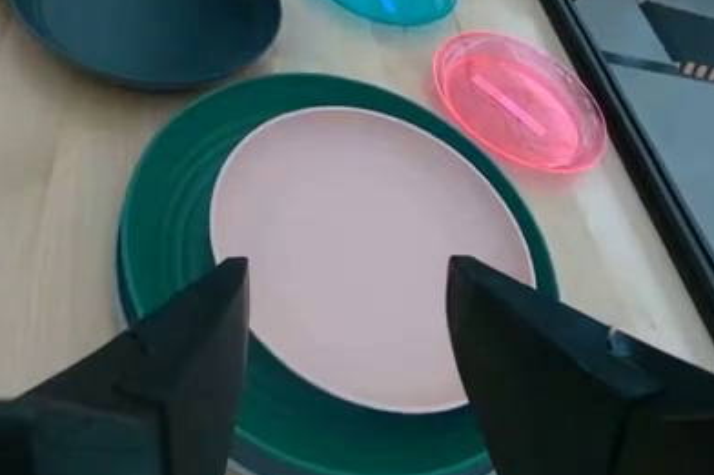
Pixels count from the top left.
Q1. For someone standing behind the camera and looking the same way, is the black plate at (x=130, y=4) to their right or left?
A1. Left.

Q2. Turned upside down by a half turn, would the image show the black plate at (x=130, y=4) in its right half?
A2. Yes.

